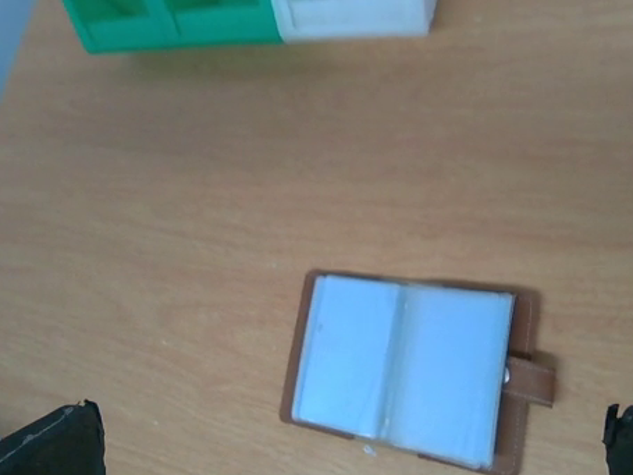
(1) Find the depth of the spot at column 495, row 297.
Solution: 30.6 cm
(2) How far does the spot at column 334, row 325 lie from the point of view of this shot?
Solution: 36.0 cm
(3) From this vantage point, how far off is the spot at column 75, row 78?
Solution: 60.4 cm
